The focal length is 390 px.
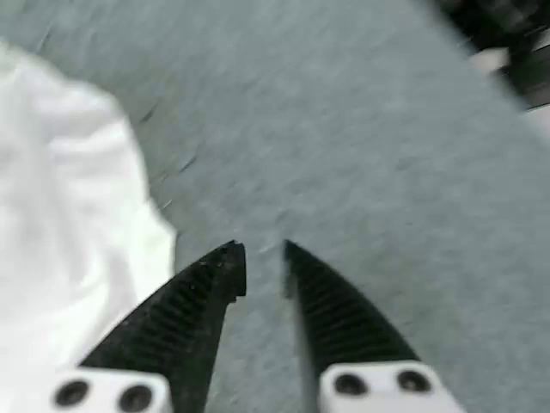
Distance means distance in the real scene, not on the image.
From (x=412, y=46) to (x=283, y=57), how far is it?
0.122 meters

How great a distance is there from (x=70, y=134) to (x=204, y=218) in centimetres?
10.6

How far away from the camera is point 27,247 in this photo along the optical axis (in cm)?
25.3

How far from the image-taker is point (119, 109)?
0.277m

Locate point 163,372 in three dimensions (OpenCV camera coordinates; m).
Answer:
(-0.022, 0.035, 0.080)

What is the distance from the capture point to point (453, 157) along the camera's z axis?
13.84 inches

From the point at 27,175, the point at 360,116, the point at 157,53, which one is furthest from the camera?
the point at 360,116

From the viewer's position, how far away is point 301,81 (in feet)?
1.036

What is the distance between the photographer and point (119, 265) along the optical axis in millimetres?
267

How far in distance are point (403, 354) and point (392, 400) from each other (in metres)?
0.015

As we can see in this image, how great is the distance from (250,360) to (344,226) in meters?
0.126

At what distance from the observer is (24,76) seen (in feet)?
0.848

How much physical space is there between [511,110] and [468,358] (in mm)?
232

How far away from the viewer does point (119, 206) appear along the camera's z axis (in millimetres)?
269

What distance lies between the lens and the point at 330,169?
0.318 m

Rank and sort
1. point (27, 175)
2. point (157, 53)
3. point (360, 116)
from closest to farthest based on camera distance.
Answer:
1. point (27, 175)
2. point (157, 53)
3. point (360, 116)

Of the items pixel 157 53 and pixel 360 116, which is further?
pixel 360 116

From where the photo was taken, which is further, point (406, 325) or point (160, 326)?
point (406, 325)

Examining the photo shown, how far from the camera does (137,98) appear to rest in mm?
281

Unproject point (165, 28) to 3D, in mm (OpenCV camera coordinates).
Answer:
(-78, -129, 292)

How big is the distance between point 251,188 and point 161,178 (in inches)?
2.63

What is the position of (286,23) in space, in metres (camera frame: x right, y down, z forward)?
(0.013, -0.144, 0.316)

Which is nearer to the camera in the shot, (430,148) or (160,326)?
(160,326)
